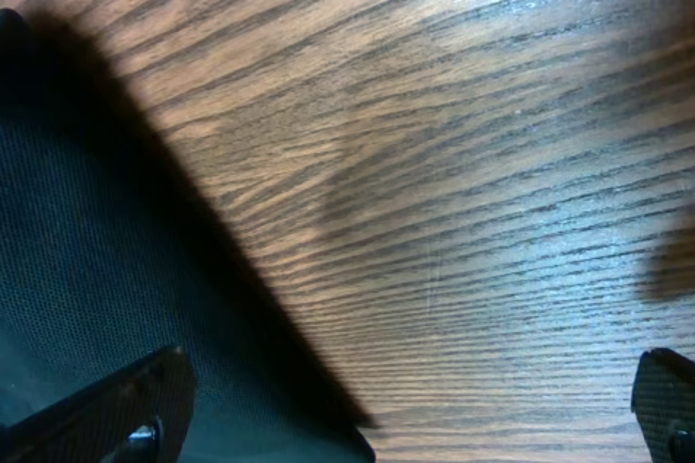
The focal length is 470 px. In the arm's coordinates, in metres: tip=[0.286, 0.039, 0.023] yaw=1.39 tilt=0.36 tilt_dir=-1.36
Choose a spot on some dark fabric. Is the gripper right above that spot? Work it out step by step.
Dark fabric: at (95, 274)
Going straight down, the gripper lands at: (457, 270)
Gap right in the picture ~ -0.101 m
Gap up in the picture ~ -0.011 m
Picture right, in the arm's axes = (cos(yaw), sin(yaw)) = (cos(1.39), sin(1.39)) = (0.180, 0.984)
Picture up, in the arm's axes = (-sin(yaw), cos(yaw)) = (-0.984, 0.180)
Move = gap right * picture right + gap up * picture up = -0.101 * (0.180, 0.984) + (-0.011) * (-0.984, 0.180) = (-0.007, -0.101) m
New position = tip + move = (0.286, 0.039) + (-0.007, -0.101) = (0.279, -0.062) m
Distance to move = sqrt((-0.007)**2 + (-0.101)**2) = 0.101 m
Lined up (within 0.02 m)? 0.101 >= 0.02, so no
